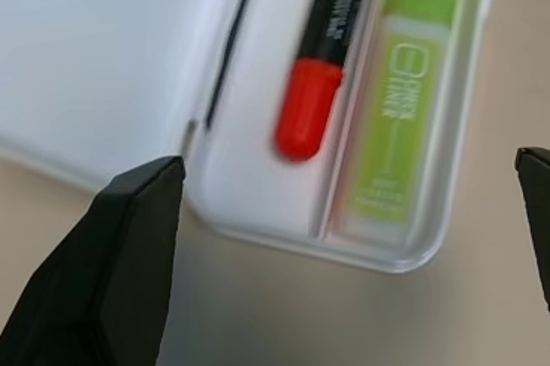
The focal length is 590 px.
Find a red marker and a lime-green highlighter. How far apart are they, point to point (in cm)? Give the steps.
Red marker: pixel (313, 85), depth ~ 19.7 cm
Lime-green highlighter: pixel (405, 78), depth ~ 19.8 cm
Difference in the image plane ~ 3.1 cm
Depth difference = 19.8 - 19.7 = 0.1 cm
Distance = sqrt(difference in the image plane**2 + depth difference**2) = sqrt(3.1**2 + 0.1**2) = 3.1 cm
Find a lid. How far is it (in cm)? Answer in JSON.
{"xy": [54, 30], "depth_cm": 15.7}
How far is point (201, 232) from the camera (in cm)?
19.3
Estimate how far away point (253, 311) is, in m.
0.185
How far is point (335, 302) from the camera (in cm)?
18.6
